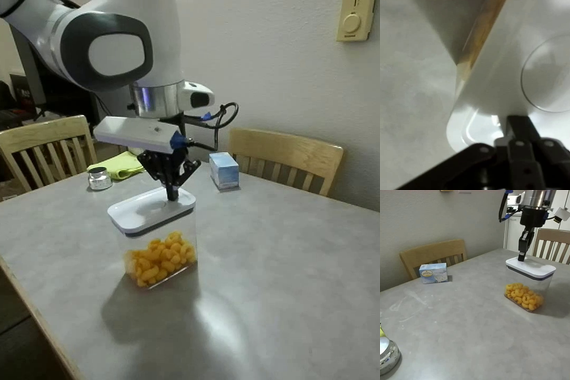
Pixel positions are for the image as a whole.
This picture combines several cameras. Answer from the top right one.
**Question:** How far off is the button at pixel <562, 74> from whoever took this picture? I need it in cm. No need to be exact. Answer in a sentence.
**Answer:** Looking through the camera, the button at pixel <562, 74> is about 16 cm away.

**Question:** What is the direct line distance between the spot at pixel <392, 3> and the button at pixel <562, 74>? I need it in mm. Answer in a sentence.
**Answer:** Between the spot at pixel <392, 3> and the button at pixel <562, 74>, the distance is 215 mm.

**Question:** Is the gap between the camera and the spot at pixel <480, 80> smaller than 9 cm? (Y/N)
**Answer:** N

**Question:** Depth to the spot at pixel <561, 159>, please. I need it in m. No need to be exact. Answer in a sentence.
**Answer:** The estimated depth of the spot at pixel <561, 159> from the camera is 0.11 m.

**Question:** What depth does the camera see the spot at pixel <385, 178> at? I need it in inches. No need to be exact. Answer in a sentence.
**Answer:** Seen from the camera, the spot at pixel <385, 178> lies at a depth of 15 in.

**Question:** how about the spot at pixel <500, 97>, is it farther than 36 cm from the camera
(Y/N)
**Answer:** N

